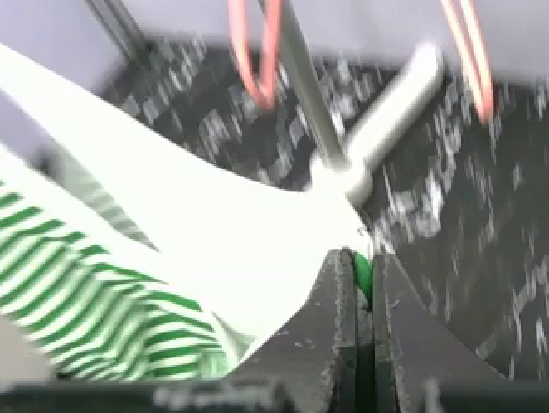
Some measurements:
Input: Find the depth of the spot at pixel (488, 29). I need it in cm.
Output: About 64.6 cm
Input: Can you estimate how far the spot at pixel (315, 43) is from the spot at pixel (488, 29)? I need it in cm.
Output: About 23.4 cm
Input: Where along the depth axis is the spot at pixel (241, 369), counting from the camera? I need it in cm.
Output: About 8.5 cm
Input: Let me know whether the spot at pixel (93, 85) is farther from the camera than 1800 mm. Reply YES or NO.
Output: NO
